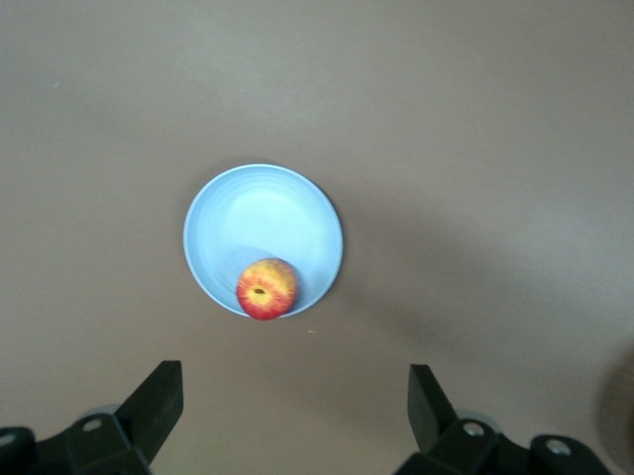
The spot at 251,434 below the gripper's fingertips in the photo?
yes
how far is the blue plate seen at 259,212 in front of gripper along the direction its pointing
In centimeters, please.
33.5 centimeters
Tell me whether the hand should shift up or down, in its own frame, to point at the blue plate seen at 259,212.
up
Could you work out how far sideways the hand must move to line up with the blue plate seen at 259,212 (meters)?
left by 0.068 meters
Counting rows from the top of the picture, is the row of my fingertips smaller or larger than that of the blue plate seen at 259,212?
larger
